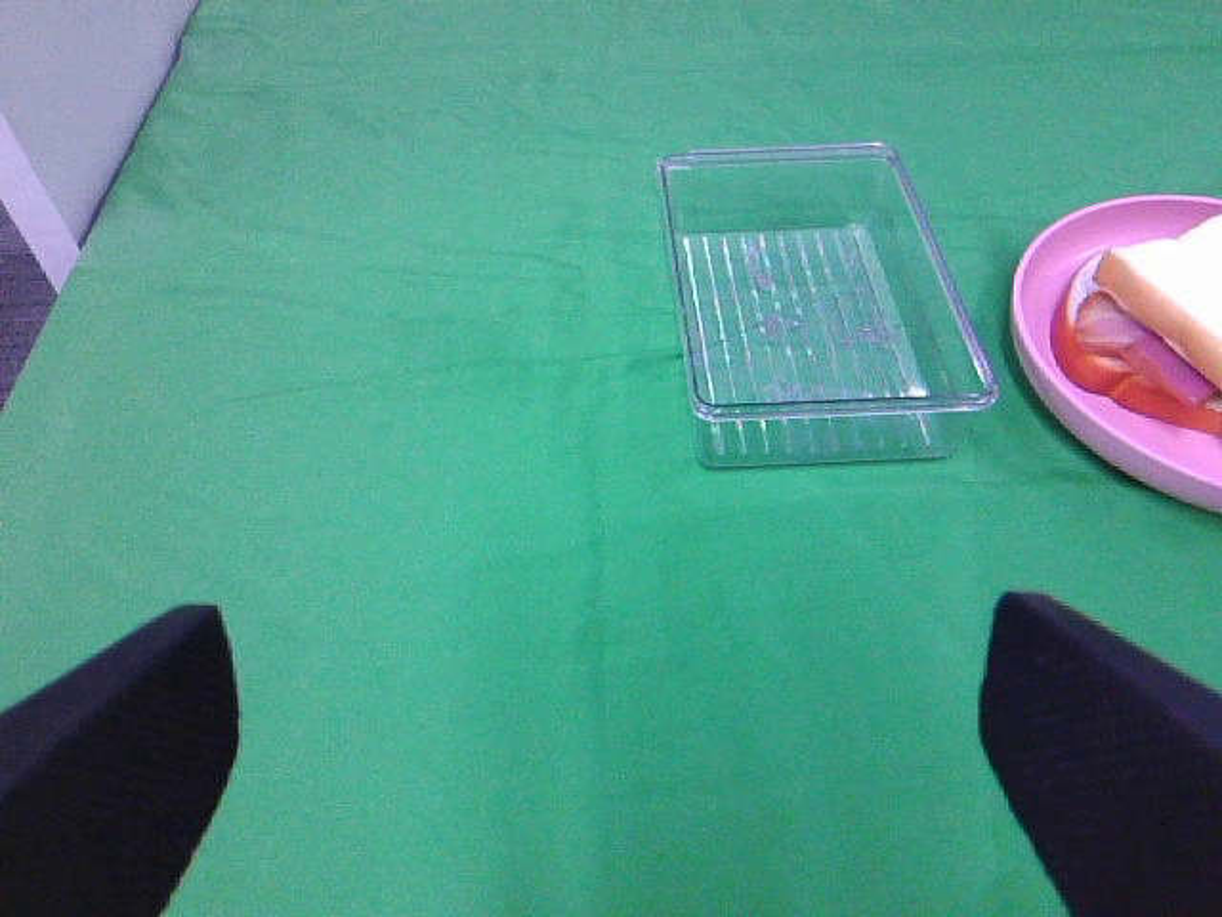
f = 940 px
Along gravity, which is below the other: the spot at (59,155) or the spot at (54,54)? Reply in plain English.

It's the spot at (59,155).

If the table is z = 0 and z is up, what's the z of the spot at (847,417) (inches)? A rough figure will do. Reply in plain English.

Its height is 1 in.

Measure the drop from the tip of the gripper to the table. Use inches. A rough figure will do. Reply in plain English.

The tips are 10 in up.

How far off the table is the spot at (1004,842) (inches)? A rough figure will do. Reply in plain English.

Its height is 0 in.

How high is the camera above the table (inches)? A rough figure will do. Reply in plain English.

It's 14 in up.

